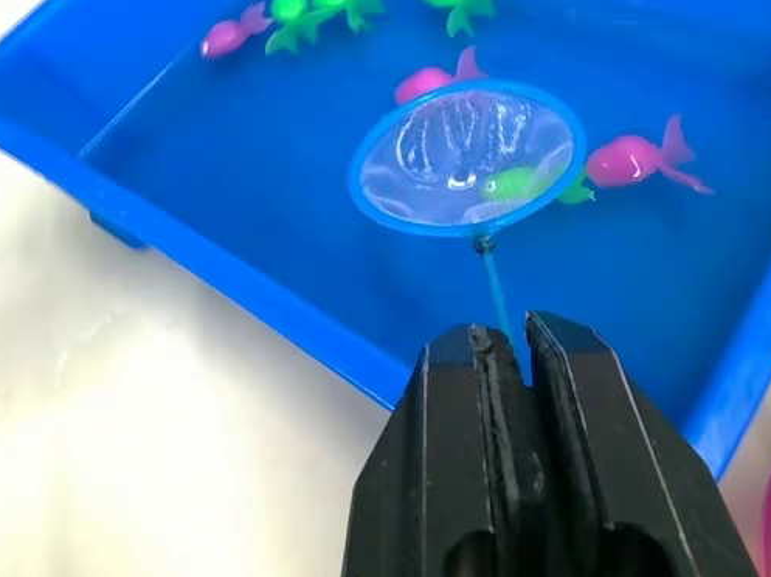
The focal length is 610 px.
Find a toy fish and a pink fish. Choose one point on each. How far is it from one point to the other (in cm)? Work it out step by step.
Toy fish: pixel (300, 22), depth ≈ 27.5 cm
Pink fish: pixel (227, 34), depth ≈ 28.2 cm
Offset across the image ≈ 3.6 cm
Depth offset = 28.2 − 27.5 = 0.7 cm
Straight-line distance = √(offset across the image² + depth offset²) = √(3.6² + 0.7²) = 3.7 cm
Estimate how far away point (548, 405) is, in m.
0.070
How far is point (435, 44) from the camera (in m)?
0.254
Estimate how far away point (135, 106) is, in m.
0.282
